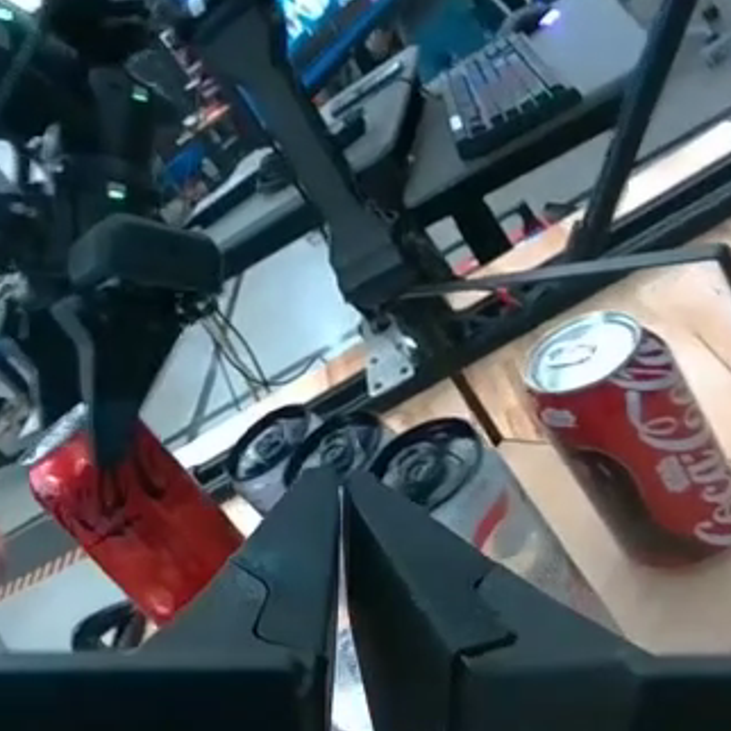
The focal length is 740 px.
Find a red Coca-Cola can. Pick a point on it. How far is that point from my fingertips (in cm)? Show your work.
Where the fingertips would meet: at (340, 501), depth ≈ 11.0 cm
Red Coca-Cola can: at (620, 414), depth ≈ 31.2 cm
Forward = object depth - fingertip depth = 31.2 - 11.0 = 20.2 cm
Right of the fingertips ≈ 13.9 cm
Down from the fingertips ≈ -0.1 cm
Distance = √(forward² + right² + down²) = √(20.2² + 13.9² + (-0.1)²) = 24.5 cm
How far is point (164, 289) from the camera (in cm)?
33.2
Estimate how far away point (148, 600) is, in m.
0.363
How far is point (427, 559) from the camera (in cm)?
7.5
